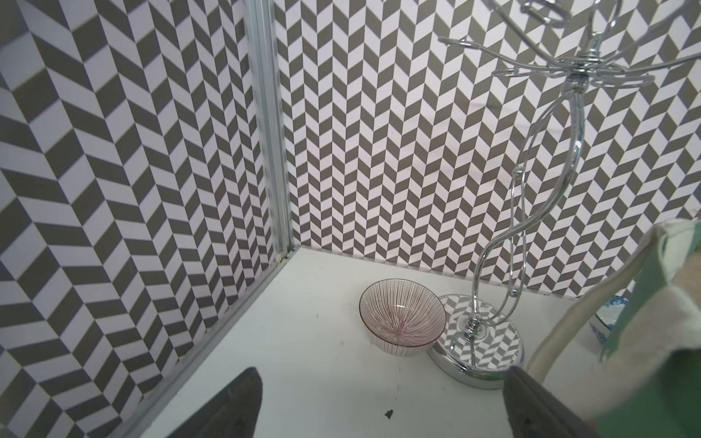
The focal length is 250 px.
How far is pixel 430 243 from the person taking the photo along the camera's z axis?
1.716ft

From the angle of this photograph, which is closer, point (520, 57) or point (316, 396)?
point (316, 396)

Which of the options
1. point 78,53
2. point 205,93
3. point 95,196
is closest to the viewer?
point 78,53

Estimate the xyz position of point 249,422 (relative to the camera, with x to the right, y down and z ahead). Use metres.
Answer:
(-0.040, 0.062, 0.084)

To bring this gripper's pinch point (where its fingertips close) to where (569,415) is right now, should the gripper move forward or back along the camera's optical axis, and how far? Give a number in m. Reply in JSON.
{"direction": "back", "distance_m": 0.028}

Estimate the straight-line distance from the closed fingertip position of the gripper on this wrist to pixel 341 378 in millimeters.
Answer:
245

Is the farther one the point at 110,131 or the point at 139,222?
the point at 139,222

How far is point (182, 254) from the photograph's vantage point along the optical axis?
353 mm

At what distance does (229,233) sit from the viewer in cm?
44.2

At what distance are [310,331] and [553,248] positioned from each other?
47.5cm

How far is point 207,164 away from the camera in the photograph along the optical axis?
362mm

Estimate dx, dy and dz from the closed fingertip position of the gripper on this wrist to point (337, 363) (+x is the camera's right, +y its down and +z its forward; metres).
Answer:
(-0.035, 0.115, 0.226)

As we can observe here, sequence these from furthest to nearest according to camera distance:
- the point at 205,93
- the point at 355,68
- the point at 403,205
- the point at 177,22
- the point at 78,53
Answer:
the point at 403,205 > the point at 355,68 > the point at 205,93 > the point at 177,22 > the point at 78,53

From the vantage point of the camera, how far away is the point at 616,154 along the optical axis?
0.390 meters

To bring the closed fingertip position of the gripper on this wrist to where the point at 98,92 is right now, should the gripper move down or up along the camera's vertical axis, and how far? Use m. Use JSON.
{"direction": "up", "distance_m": 0.168}

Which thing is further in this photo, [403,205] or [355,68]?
[403,205]

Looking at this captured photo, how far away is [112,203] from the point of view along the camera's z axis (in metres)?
0.255

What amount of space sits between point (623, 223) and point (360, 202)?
469 mm

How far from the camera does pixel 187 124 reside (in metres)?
0.318

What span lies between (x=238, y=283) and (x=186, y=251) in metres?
0.143

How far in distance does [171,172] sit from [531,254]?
62.2 cm

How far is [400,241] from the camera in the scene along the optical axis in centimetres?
53.4

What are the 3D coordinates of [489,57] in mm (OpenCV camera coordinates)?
(188, -241, 368)

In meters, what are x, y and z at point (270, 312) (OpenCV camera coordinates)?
(-0.145, 0.122, 0.381)

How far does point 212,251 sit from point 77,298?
0.170 m

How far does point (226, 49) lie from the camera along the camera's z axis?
1.166ft

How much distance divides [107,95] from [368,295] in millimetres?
359
